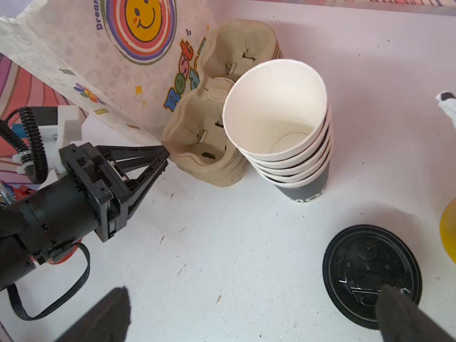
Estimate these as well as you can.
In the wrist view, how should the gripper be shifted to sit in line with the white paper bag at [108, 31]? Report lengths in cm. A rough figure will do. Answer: left by 16; up by 7
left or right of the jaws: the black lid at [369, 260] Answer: right
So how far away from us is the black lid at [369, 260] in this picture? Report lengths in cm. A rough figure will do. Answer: 28
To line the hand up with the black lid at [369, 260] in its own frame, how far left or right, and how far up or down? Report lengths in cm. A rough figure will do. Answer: right by 12; down by 14
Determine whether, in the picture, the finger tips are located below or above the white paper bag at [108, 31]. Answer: below
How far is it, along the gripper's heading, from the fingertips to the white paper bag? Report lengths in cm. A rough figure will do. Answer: 25
